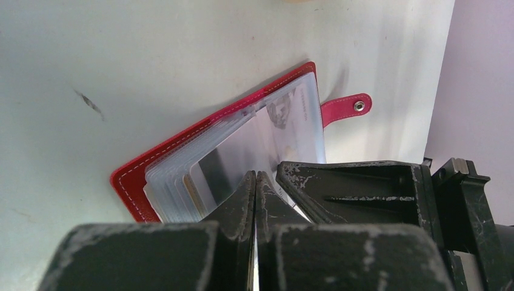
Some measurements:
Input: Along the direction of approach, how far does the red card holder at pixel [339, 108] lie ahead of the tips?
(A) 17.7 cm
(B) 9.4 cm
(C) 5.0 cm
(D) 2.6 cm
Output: (B)
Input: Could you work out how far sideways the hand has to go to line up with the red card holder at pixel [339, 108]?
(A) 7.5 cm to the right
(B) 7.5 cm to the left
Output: (A)
